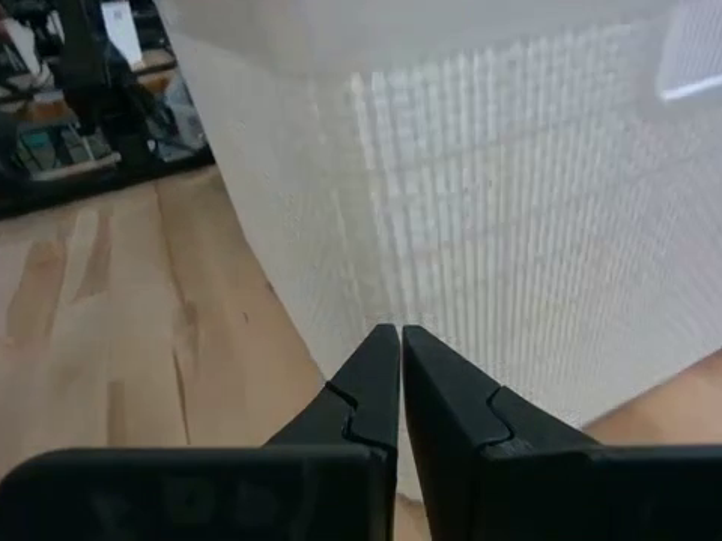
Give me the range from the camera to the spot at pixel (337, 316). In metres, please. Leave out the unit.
0.172
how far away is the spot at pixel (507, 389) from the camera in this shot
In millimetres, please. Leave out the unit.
75
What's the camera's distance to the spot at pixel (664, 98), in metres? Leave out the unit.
0.142
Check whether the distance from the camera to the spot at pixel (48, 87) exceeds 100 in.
No.
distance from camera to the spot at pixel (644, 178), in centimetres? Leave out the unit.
15.6
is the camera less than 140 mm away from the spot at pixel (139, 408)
No.
